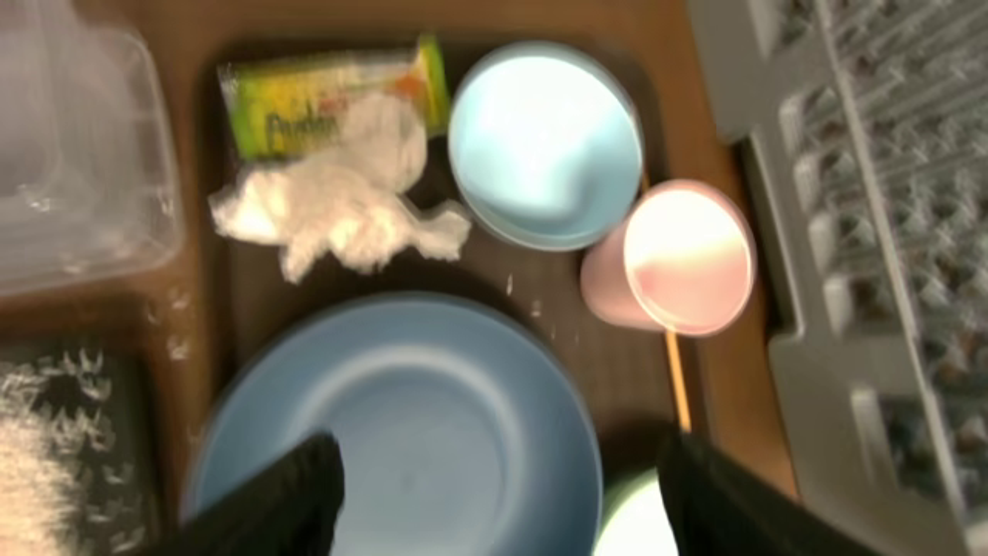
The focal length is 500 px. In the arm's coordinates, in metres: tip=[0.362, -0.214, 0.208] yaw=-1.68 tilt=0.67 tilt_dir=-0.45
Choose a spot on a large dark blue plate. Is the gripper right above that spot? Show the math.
Large dark blue plate: pixel (440, 394)
Where the gripper would land: (401, 393)
Error right in the picture: about 0.023 m
Error up in the picture: about 0.000 m
Picture right, in the arm's axes = (cos(yaw), sin(yaw)) = (cos(-1.68), sin(-1.68)) = (-0.109, -0.994)
Picture up, in the arm's axes = (-sin(yaw), cos(yaw)) = (0.994, -0.109)
Move = error right * picture right + error up * picture up = 0.023 * (-0.109, -0.994) + 0.000 * (0.994, -0.109) = (-0.003, -0.023) m
New position = tip + move = (0.362, -0.214) + (-0.003, -0.023) = (0.359, -0.237) m
Distance to move = sqrt((-0.003)^2 + (-0.023)^2) = 0.023 m
Lined up (within 0.02 m)? 0.023 >= 0.02, so no
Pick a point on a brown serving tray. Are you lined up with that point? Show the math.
Brown serving tray: pixel (612, 357)
Where the gripper would land: (401, 393)
Error right in the picture: about 0.136 m
Error up in the picture: about 0.024 m
Picture right, in the arm's axes = (cos(yaw), sin(yaw)) = (cos(-1.68), sin(-1.68)) = (-0.109, -0.994)
Picture up, in the arm's axes = (-sin(yaw), cos(yaw)) = (0.994, -0.109)
Move = error right * picture right + error up * picture up = 0.136 * (-0.109, -0.994) + 0.024 * (0.994, -0.109) = (0.009, -0.138) m
New position = tip + move = (0.362, -0.214) + (0.009, -0.138) = (0.371, -0.352) m
Distance to move = sqrt(0.009^2 + (-0.138)^2) = 0.138 m
Lined up (within 0.02 m)? 0.138 >= 0.02, so no
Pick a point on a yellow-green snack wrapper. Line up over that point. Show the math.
Yellow-green snack wrapper: pixel (286, 94)
Where the gripper would land: (401, 393)
Error right in the picture: about -0.076 m
Error up in the picture: about 0.173 m
Picture right, in the arm's axes = (cos(yaw), sin(yaw)) = (cos(-1.68), sin(-1.68)) = (-0.109, -0.994)
Picture up, in the arm's axes = (-sin(yaw), cos(yaw)) = (0.994, -0.109)
Move = error right * picture right + error up * picture up = -0.076 * (-0.109, -0.994) + 0.173 * (0.994, -0.109) = (0.180, 0.057) m
New position = tip + move = (0.362, -0.214) + (0.180, 0.057) = (0.542, -0.157) m
Distance to move = sqrt(0.180^2 + 0.057^2) = 0.189 m
Lined up to begin with (within 0.02 m)? 0.189 >= 0.02, so no
